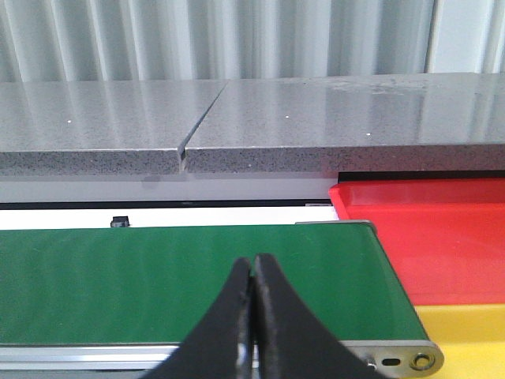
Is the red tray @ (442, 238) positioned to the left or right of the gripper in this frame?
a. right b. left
a
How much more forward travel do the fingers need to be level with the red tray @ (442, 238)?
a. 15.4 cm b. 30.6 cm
b
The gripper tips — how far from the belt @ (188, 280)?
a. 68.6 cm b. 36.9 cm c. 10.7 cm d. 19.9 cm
d
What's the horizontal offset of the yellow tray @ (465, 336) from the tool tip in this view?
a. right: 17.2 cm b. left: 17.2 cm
a
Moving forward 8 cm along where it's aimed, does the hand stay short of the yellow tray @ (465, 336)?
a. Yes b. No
a
